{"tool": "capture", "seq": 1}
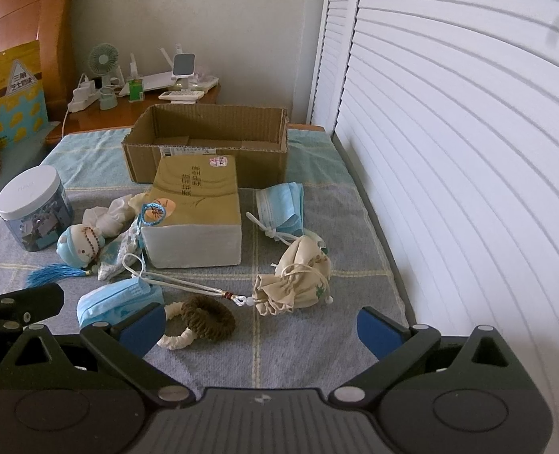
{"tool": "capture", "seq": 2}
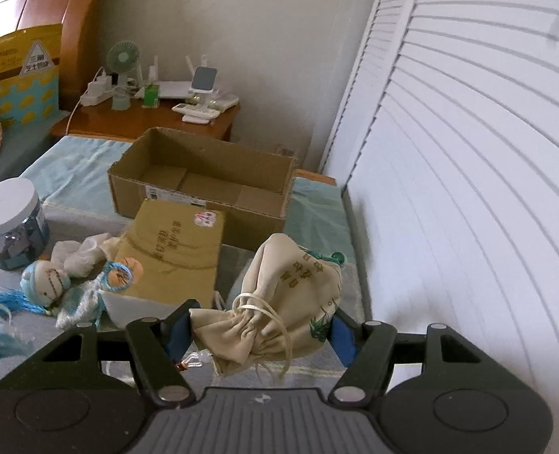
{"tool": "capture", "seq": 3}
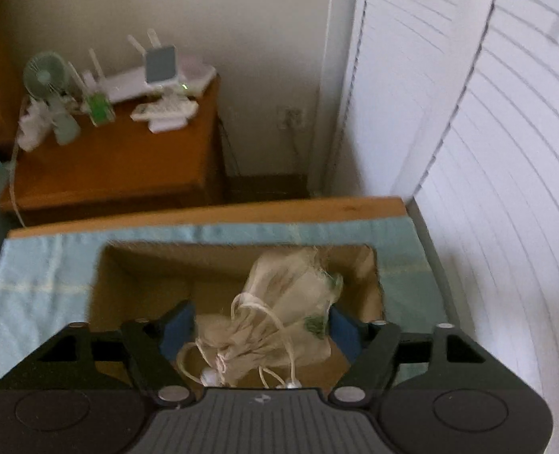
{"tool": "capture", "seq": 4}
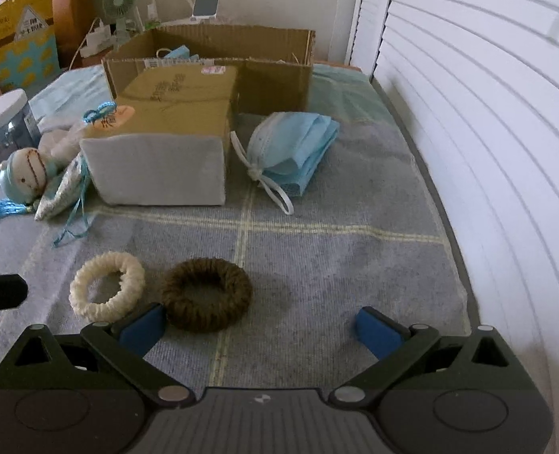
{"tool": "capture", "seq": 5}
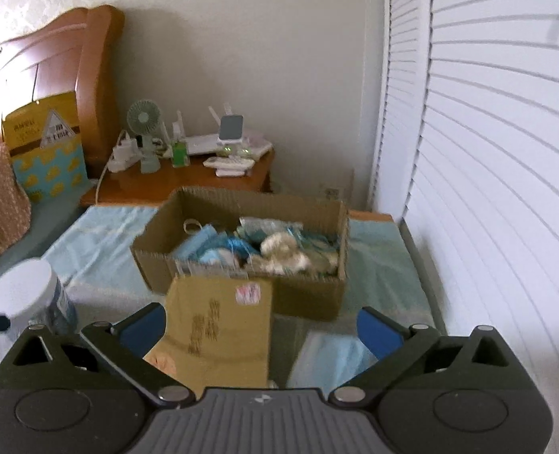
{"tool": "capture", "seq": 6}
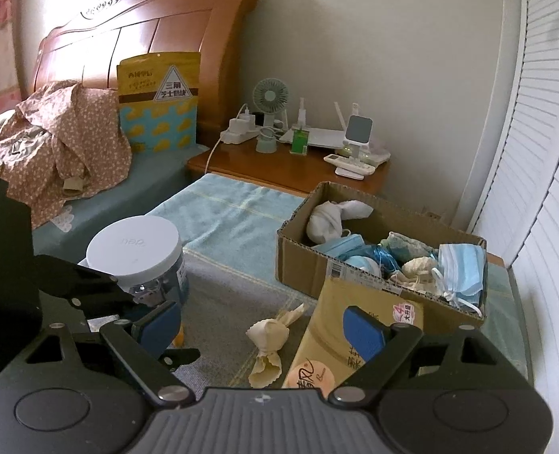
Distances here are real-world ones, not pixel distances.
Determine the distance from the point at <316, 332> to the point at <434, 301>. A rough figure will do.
12 centimetres
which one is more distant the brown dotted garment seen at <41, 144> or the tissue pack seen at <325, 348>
the brown dotted garment
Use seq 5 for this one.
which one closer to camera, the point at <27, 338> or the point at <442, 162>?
the point at <27, 338>
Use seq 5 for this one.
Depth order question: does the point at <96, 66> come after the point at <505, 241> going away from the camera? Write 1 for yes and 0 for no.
1
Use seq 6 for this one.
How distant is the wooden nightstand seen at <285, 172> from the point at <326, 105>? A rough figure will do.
37 centimetres
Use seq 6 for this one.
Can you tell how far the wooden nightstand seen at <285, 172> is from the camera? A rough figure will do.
72 centimetres
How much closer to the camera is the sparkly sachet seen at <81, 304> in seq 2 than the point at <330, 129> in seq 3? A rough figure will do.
63 centimetres
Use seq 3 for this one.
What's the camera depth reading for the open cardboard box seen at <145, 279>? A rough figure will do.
27 centimetres
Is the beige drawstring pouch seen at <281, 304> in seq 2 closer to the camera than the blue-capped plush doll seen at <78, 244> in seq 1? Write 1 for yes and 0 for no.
1
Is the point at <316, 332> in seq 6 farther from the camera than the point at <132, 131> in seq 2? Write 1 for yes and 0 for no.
0
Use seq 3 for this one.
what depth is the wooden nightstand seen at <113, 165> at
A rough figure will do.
47 centimetres
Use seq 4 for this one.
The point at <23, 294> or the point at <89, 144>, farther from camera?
the point at <89, 144>
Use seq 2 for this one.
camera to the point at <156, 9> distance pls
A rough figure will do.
74 centimetres
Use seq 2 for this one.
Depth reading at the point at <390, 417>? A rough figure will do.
5 centimetres
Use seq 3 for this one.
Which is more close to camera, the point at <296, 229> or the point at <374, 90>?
the point at <296, 229>
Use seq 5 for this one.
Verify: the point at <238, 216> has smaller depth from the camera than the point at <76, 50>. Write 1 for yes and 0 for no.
1
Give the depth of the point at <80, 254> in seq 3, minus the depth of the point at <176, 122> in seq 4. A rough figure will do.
13 centimetres
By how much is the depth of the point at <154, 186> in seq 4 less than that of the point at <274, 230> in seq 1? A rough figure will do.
13 centimetres
